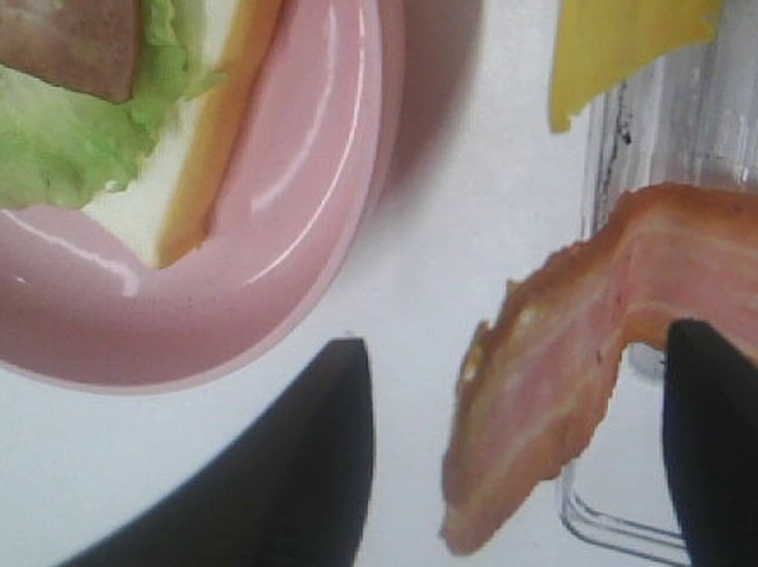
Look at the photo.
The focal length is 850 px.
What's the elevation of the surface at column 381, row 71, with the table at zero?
34 millimetres
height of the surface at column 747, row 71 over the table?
0 millimetres
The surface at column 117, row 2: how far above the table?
36 millimetres
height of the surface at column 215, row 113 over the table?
22 millimetres
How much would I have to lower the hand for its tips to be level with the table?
92 millimetres
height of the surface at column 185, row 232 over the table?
18 millimetres
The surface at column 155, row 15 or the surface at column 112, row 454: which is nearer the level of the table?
the surface at column 112, row 454
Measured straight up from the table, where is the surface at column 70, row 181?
28 millimetres
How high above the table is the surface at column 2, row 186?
30 millimetres
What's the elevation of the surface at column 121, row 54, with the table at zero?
35 millimetres
